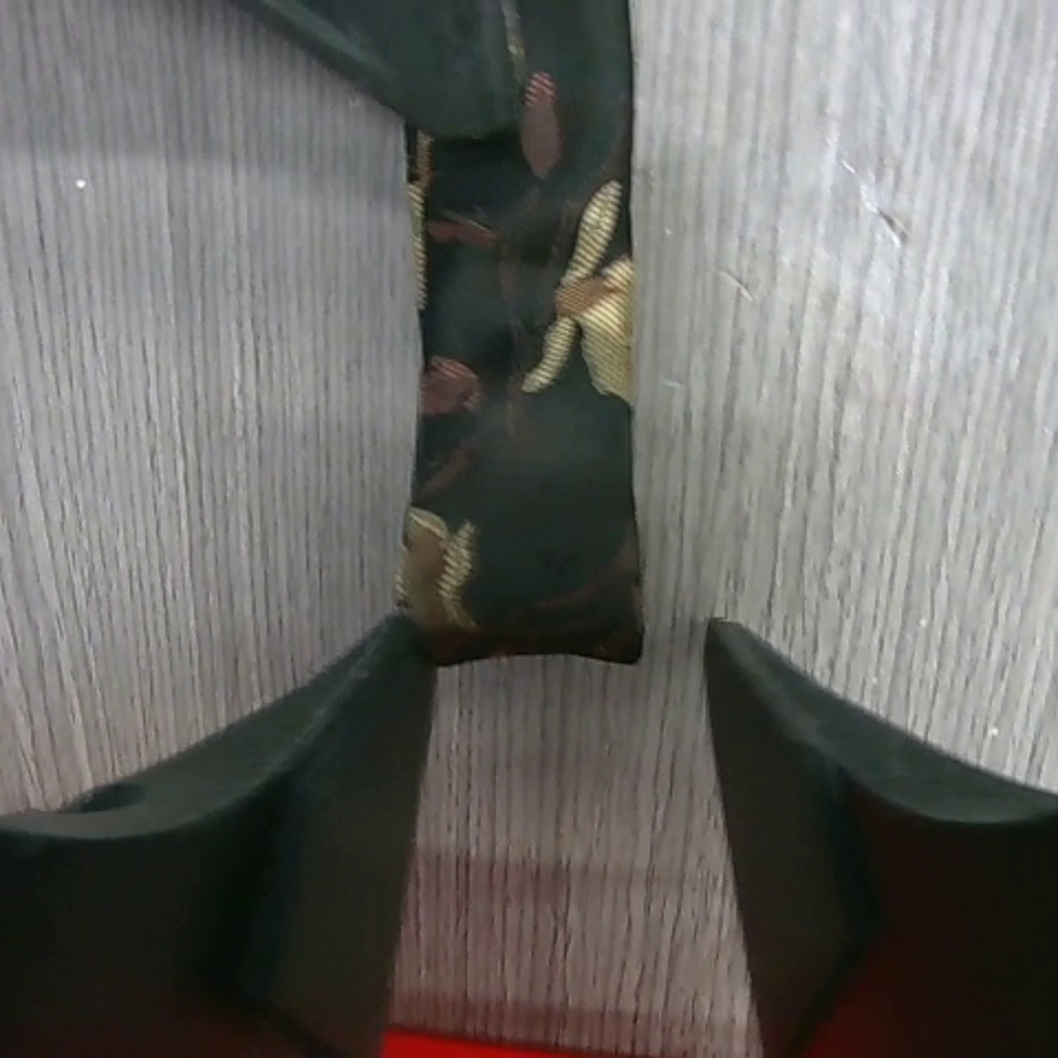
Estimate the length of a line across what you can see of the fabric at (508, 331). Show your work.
Physical span ≈ 3.0 cm
Edge pixels: (422, 331), (631, 331)
Apparent span = 631 - 422 = 209 px
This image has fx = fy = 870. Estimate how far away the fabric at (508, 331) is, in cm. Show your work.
Depth = focal length * physical span / apparent span = 870 * 3.0 / 209 = 12.5 cm
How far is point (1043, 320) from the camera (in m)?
0.139
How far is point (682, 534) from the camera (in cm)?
15.3
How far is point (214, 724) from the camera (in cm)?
16.9
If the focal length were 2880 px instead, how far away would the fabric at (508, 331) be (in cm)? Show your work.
Depth = focal length * physical span / apparent span = 2880 * 3.0 / 209 = 41.3 cm
